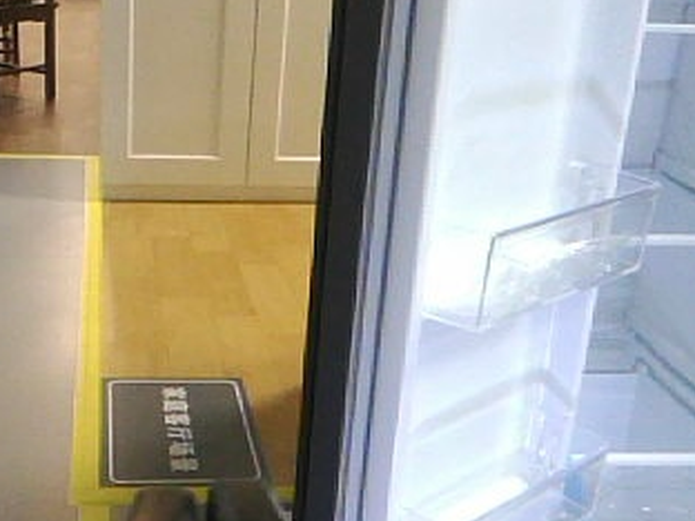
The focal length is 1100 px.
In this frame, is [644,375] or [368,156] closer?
[368,156]

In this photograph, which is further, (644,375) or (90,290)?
(90,290)

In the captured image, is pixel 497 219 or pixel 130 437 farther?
pixel 130 437

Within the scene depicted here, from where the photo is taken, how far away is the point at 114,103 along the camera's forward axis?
3631 mm

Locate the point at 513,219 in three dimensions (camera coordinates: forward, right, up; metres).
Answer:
(1.054, 0.152, 0.038)

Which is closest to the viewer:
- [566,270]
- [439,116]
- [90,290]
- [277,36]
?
[439,116]

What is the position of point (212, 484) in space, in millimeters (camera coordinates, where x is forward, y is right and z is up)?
(1926, -237, -398)

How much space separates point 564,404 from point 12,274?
199.7 cm

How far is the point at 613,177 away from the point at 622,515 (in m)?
0.535

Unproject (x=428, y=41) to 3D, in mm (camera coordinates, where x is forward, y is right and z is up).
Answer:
(854, 60, 165)

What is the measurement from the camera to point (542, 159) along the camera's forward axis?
106.6cm

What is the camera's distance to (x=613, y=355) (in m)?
1.793

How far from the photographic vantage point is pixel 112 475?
6.287 ft

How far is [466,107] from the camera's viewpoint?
0.947 metres

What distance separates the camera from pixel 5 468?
1907mm

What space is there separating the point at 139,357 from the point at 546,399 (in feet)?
4.605

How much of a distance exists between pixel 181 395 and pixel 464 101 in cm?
143.8

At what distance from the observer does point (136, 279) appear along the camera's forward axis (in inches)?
113.34

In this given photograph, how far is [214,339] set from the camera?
2541 millimetres

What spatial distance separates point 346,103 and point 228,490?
73.1 cm

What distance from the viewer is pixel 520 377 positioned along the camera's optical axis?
3.726 ft

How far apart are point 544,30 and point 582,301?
28.1 cm

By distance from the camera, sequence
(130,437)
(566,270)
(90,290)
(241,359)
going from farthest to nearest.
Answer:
(90,290), (241,359), (130,437), (566,270)
